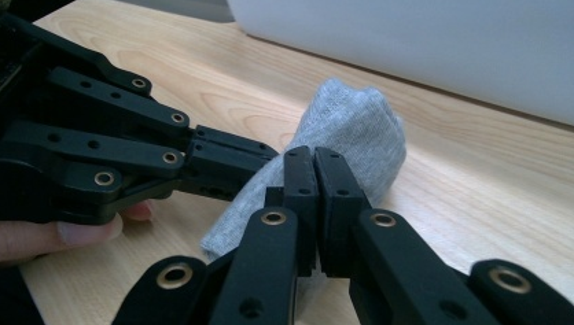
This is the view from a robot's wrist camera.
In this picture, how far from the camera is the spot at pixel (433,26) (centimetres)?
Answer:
That's 14.1 centimetres.
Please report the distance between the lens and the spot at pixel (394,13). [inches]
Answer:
Close to 5.8 inches.
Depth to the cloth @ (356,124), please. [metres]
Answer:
Close to 0.090 metres.
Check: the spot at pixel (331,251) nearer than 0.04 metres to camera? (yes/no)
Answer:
No
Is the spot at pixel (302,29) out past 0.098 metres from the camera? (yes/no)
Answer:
Yes
